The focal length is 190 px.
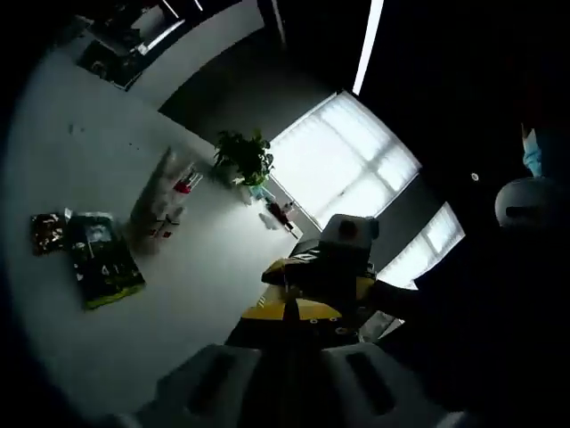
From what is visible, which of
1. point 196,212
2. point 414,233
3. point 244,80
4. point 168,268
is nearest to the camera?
point 168,268

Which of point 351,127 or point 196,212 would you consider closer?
point 196,212

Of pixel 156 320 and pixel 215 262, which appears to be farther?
pixel 215 262

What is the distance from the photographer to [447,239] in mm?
2200

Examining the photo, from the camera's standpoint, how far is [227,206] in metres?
0.79

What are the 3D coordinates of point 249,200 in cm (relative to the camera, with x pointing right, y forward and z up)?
(-22.8, 109.0, 8.3)

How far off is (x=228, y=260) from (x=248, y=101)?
2.82m

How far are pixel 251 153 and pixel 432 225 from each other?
2748 mm

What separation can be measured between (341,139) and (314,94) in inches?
33.68

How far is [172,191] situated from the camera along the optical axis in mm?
275

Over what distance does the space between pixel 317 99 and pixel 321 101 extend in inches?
2.91

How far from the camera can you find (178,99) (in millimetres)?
2556

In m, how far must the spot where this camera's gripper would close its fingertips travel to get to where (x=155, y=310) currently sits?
0.23

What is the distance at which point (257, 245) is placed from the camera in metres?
0.75

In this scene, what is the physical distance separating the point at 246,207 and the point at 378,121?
7.973ft

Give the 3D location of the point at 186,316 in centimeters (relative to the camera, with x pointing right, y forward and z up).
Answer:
(-16.8, 24.3, -16.9)

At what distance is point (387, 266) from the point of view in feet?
7.80

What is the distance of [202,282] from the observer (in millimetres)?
343

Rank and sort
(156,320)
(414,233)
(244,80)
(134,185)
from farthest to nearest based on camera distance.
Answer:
1. (244,80)
2. (414,233)
3. (134,185)
4. (156,320)

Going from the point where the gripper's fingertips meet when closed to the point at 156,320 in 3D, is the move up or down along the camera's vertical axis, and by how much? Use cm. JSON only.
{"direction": "down", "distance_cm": 10.4}

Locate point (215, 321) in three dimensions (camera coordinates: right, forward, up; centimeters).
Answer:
(-13.5, 28.6, -19.7)

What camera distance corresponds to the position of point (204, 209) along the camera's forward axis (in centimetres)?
58.8

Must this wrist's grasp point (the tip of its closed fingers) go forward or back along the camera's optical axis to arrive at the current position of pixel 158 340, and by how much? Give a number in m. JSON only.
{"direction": "forward", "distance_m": 0.043}

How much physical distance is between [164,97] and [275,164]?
2.13 metres

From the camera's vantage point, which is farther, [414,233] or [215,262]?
[414,233]

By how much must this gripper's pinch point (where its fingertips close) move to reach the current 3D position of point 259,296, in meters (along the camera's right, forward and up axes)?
(-0.076, 0.351, -0.173)

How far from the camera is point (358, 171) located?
2.41 meters
